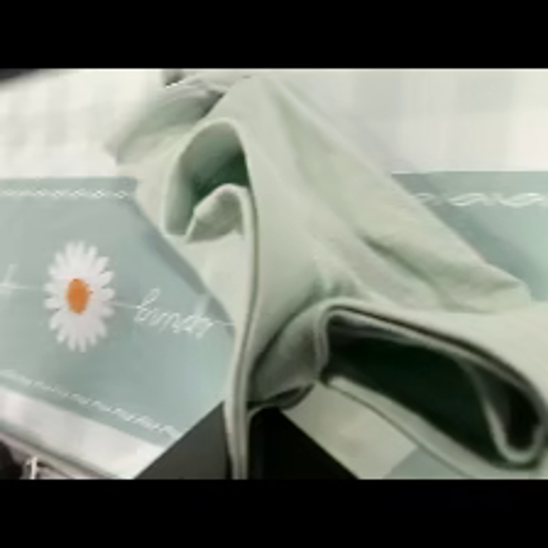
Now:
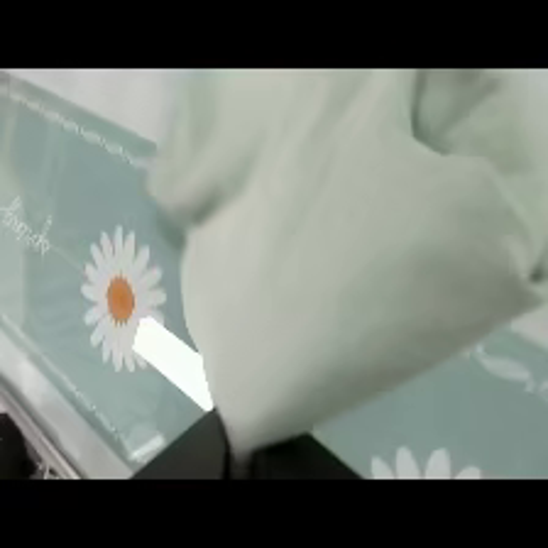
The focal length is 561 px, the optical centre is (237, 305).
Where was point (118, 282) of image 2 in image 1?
[74, 283]
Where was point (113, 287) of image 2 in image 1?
[71, 289]
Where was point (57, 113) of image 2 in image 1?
[11, 186]
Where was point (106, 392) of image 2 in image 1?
[76, 375]
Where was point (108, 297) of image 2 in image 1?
[68, 298]
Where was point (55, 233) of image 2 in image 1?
[17, 274]
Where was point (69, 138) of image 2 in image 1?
[22, 199]
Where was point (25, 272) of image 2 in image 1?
out of view
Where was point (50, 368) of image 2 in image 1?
[23, 387]
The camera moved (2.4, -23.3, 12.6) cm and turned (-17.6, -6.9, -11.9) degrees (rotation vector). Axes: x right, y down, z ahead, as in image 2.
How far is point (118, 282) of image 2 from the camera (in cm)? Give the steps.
Same point in image 1: (74, 283)
Lens distortion: small
With the camera's turn undone = (74, 283) rotated by (17.6, 6.9, 11.9) degrees = (163, 78)
Shift in y = 78 − 282 = -204 px
Pixels from centre = 78 − 305 = -227 px
Depth = (focal length × move down − pixels from centre × move ahead) / shift = (561 × (-23.3) − (-227) × 12.6) / (-204) = (-13071.3 − (-2860.2)) / (-204) = -10211.1 / (-204) = 50.1 cm
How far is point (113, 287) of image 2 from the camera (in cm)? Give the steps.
Same point in image 1: (71, 289)
Lens distortion: small
With the camera's turn undone = (71, 289) rotated by (17.6, 6.9, 11.9) degrees = (159, 84)
Shift in y = 84 − 287 = -203 px
Pixels from centre = 84 − 305 = -221 px
Depth = (focal length × move down − pixels from centre × move ahead) / shift = (561 × (-23.3) − (-221) × 12.6) / (-203) = (-13071.3 − (-2784.6)) / (-203) = -10286.7 / (-203) = 50.7 cm
